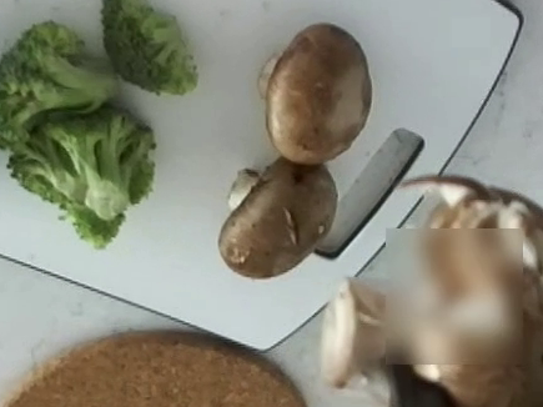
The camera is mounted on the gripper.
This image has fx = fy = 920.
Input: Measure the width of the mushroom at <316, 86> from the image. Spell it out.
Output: four centimetres
